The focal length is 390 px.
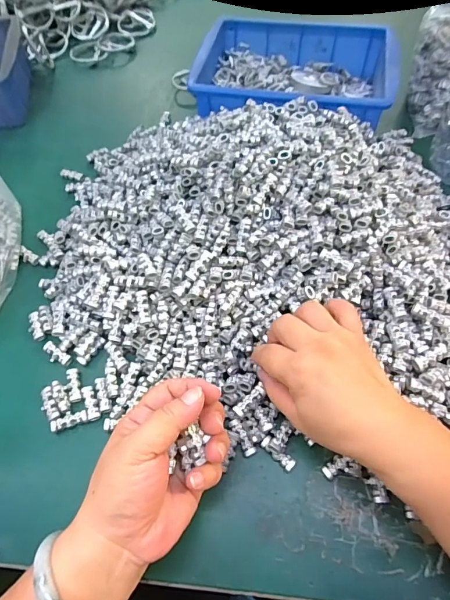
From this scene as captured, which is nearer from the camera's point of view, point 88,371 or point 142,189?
point 88,371

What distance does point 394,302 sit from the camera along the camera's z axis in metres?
0.337

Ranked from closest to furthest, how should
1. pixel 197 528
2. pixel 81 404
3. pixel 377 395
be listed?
pixel 377 395 < pixel 197 528 < pixel 81 404

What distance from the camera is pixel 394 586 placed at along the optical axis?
0.873ft

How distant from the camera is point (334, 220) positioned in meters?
0.351

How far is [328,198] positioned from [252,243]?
0.081 metres

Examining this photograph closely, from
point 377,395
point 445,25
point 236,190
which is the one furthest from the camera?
point 445,25

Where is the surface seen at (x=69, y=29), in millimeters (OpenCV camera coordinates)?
(-265, -462, 667)

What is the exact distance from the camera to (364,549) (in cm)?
27.7

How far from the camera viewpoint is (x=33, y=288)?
409 millimetres

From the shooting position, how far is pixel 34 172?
0.510 meters

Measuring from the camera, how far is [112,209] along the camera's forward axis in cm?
39.7

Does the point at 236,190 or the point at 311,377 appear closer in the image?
the point at 311,377

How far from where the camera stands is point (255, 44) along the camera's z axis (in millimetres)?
563

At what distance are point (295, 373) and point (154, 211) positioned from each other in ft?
0.726

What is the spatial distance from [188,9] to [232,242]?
1.943ft

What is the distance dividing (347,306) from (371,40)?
436 mm

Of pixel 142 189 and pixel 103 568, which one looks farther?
pixel 142 189

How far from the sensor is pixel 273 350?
29.0 centimetres

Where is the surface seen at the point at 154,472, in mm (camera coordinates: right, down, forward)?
(-42, 102, 230)

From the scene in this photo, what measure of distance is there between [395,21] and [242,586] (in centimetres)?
87.1

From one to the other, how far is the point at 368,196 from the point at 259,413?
8.67 inches

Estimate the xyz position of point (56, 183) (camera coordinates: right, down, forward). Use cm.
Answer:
(-21.5, -14.9, 49.8)
